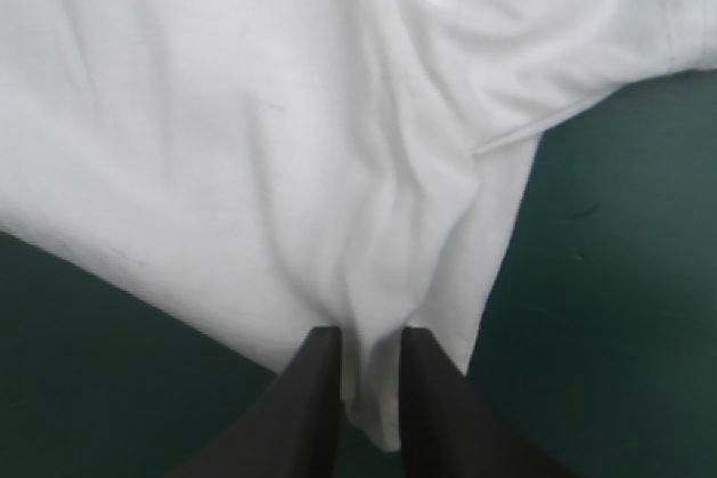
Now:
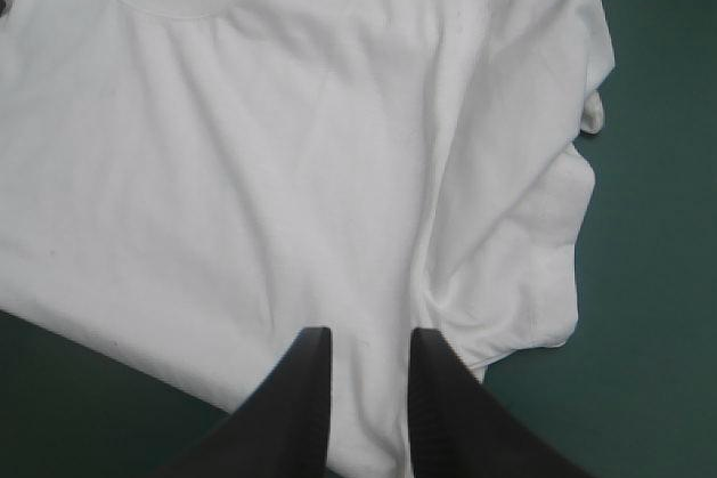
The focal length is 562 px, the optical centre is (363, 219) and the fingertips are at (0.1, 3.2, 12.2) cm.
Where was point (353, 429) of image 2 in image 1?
[265, 280]
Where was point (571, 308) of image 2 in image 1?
out of view
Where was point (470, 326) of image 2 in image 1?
[509, 35]
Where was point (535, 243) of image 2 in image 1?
out of view
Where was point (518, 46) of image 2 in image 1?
out of view
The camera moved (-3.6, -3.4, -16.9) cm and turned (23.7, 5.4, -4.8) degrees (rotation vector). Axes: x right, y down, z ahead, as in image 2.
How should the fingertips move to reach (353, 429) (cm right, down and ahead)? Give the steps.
Same point in image 1: (265, 280)
Lens distortion: small
Without the rotation = (265, 280) rotated by (-23.7, -5.4, 4.8) degrees = (173, 534)
Disparity in x = 173 − 353 = -180 px
Pixels from centre = 173 − 363 = -190 px
Depth = (focal length × move right − pixels from centre × move ahead) ÷ disparity = (562 × (-3.6) − (-190) × (-16.9)) ÷ (-180) = (-2023.2 − 3211) ÷ (-180) = -5234.2 ÷ (-180) = 29.1 cm
Right of the camera = (x − centre x) × depth ÷ focal length = (353 − 363) × 29.1 ÷ 562 = -0.5 cm
Down from the camera = (y − centre y) × depth ÷ focal length = (429 − 219) × 29.1 ÷ 562 = 10.9 cm
Offset = (right, down, depth) − fingertips = (-0.5, 10.9, 29.1) − (0.1, 3.2, 12.2) = (-0.6, 7.7, 16.9) cm
Would the fingertips close on that exact spot? no
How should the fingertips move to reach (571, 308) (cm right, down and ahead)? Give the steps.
Same point in image 1: out of view, so can't triangulate
Depth ≈ 29.3 cm
Right of the camera = (x − centre x) × depth ÷ focal length = (571 − 363) × 29.3 ÷ 562 = 10.8 cm
Down from the camera = (y − centre y) × depth ÷ focal length = (308 − 219) × 29.3 ÷ 562 = 4.6 cm
Offset = (right, down, depth) − fingertips = (10.8, 4.6, 29.3) − (0.1, 3.2, 12.2) = (10.7, 1.4, 17.1) cm
Would the fingertips close on that exact spot? no
